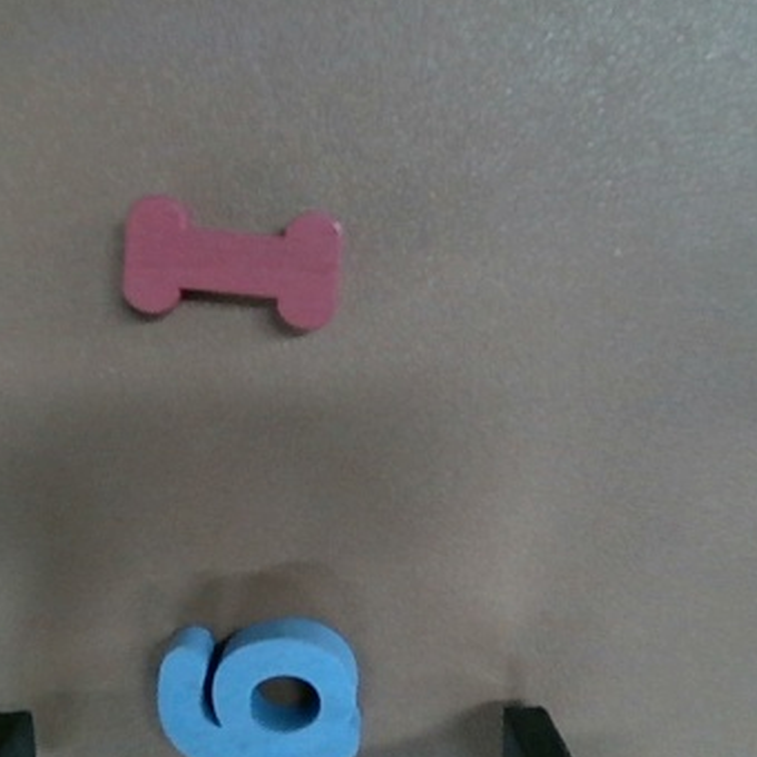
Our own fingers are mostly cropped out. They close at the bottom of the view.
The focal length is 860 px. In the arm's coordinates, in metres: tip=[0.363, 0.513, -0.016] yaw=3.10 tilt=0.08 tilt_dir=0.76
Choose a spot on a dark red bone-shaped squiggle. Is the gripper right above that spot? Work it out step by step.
Dark red bone-shaped squiggle: pixel (234, 261)
Going straight down, the gripper lands at: (268, 731)
Offset right in the picture ≈ -0.001 m
Offset up in the picture ≈ 0.088 m
Picture right, in the arm's axes = (cos(yaw), sin(yaw)) = (cos(3.10), sin(3.10)) = (-0.999, 0.042)
Picture up, in the arm's axes = (-sin(yaw), cos(yaw)) = (-0.042, -0.999)
Move = offset right · picture right + offset up · picture up = -0.001 · (-0.999, 0.042) + 0.088 · (-0.042, -0.999) = (-0.003, -0.088) m
New position = tip + move = (0.363, 0.513) + (-0.003, -0.088) = (0.360, 0.425) m
Length of the move = √((-0.003)² + (-0.088)²) = 0.088 m
Lined up (within 0.02 m)? 0.088 ≥ 0.02, so no
